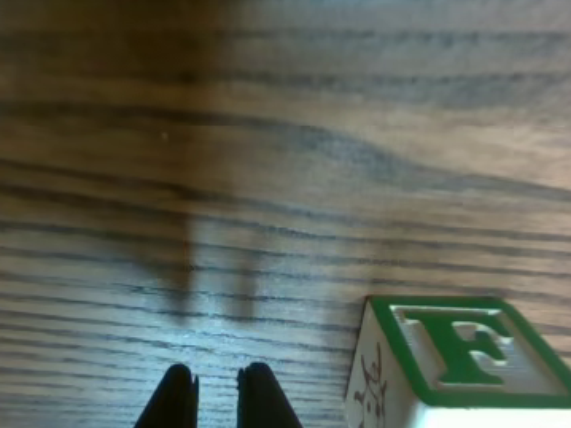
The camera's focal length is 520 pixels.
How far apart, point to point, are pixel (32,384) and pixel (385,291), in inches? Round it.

3 inches

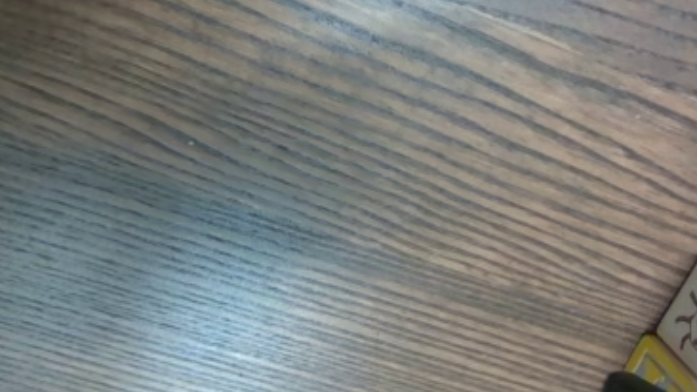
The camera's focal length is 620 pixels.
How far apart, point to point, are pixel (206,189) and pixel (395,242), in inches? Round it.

2 inches

